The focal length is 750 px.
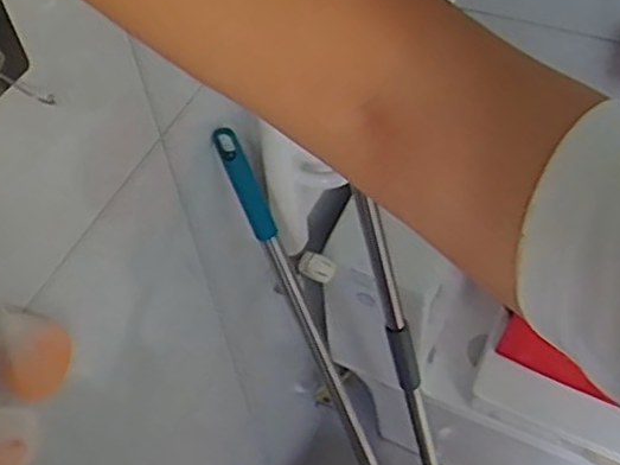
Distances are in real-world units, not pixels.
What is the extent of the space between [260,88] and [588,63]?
50.79 inches

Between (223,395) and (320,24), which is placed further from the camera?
(223,395)

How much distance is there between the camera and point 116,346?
1.607 meters

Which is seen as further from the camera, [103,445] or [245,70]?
[103,445]

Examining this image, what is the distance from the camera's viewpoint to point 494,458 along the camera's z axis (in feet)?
5.445

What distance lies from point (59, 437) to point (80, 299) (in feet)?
1.008

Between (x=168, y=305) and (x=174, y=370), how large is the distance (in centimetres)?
14.3

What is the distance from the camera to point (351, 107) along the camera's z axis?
0.970 ft

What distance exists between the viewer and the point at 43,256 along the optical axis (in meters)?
0.576

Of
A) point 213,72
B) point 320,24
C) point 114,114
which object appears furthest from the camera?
point 114,114

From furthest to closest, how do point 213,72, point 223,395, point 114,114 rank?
point 223,395, point 114,114, point 213,72

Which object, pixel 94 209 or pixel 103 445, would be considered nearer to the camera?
pixel 94 209

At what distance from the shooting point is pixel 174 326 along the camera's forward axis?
5.258ft

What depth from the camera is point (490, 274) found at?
11.71 inches

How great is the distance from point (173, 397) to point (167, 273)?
0.277 m

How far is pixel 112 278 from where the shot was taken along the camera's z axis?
1.581 meters

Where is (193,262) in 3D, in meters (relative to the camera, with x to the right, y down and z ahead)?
(-0.243, 0.063, 1.556)

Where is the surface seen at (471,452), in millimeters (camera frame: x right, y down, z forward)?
(354, 484, 1673)

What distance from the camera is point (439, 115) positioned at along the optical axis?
10.97 inches

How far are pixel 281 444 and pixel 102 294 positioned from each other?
1.622 ft

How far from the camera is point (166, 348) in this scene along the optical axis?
1.612 metres

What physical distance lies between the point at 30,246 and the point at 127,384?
112.7cm

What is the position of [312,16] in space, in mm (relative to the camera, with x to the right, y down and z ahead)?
(1, -79, 270)
